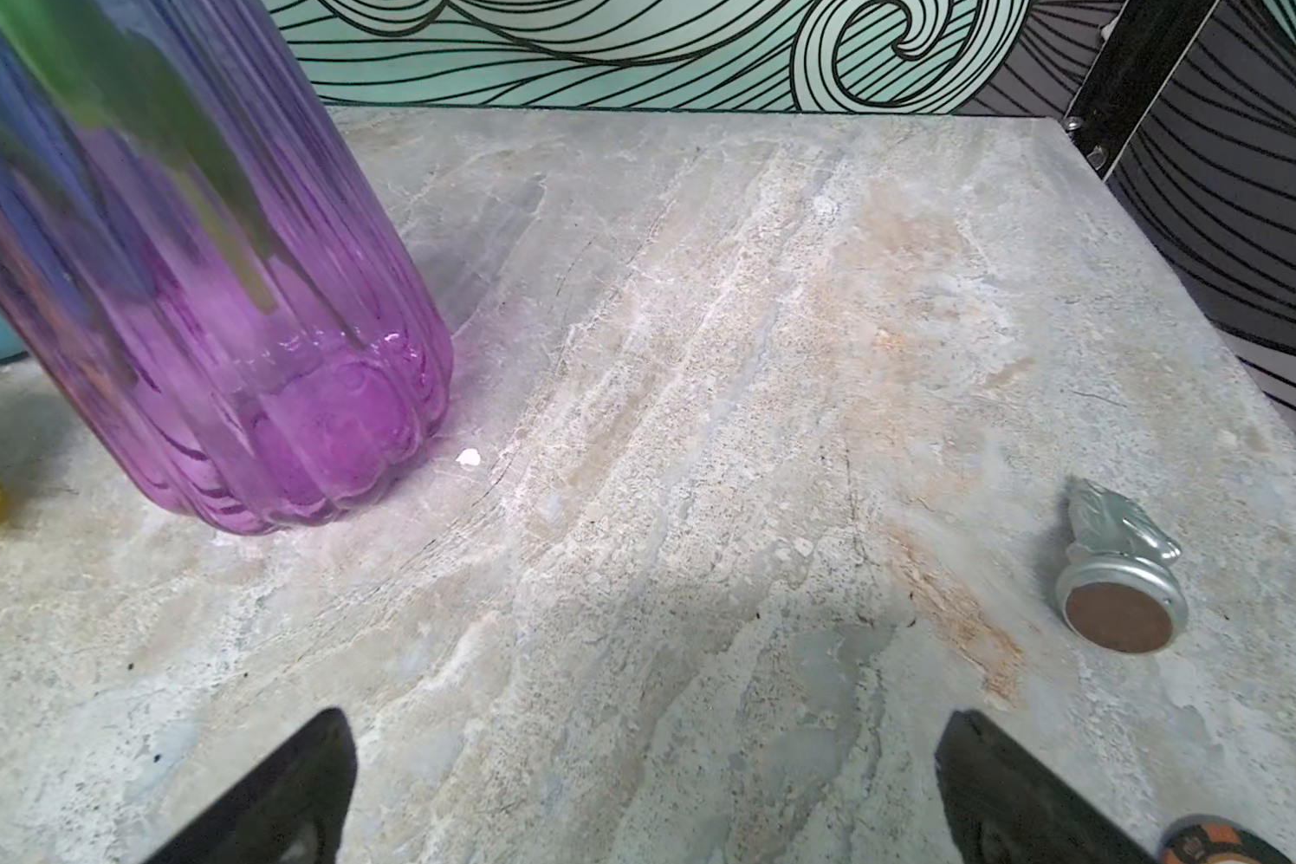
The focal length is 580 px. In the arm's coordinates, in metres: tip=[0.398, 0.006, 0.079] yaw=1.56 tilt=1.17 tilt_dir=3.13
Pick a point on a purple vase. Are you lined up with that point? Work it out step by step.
Purple vase: at (48, 48)
Going straight down, the gripper lands at: (638, 826)
Error right in the picture ≈ -0.111 m
Error up in the picture ≈ 0.092 m
Picture right, in the arm's axes = (cos(yaw), sin(yaw)) = (cos(1.56), sin(1.56)) = (0.011, 1.000)
Picture up, in the arm's axes = (-sin(yaw), cos(yaw)) = (-1.000, 0.011)
Move = error right × picture right + error up × picture up = -0.111 × (0.011, 1.000) + 0.092 × (-1.000, 0.011) = (-0.093, -0.110) m
Goal = tip + move = (0.398, 0.006) + (-0.093, -0.110) = (0.305, -0.104) m
Length of the move = √((-0.093)² + (-0.110)²) = 0.144 m
Lined up (within 0.02 m)? 0.144 ≥ 0.02, so no
